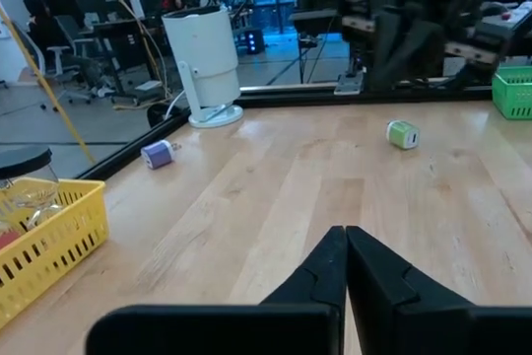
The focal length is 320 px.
Operator: Hey, how wide's the green-and-white block?
Robot: Approx. 4.3 centimeters
Operator: How far off is the green-and-white block from whoever took this picture?
Robot: Approx. 41.9 centimeters
